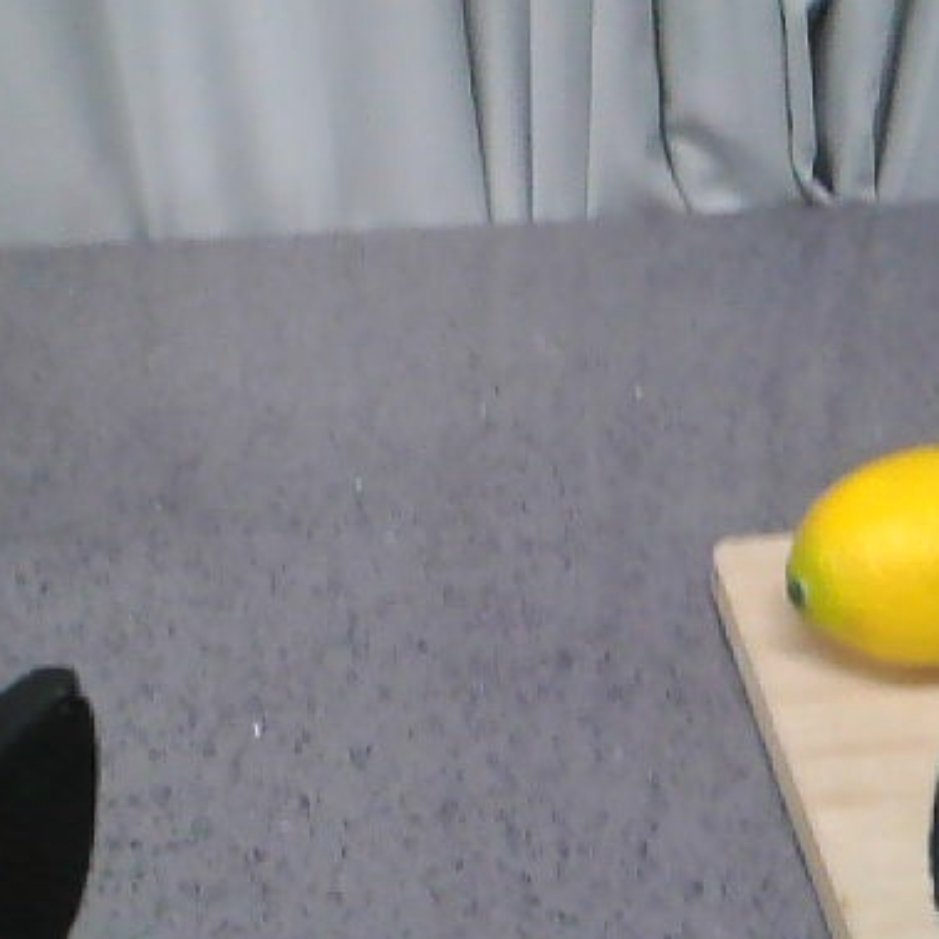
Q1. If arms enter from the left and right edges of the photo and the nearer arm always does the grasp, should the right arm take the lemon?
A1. Yes

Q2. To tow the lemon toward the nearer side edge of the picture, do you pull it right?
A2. Yes

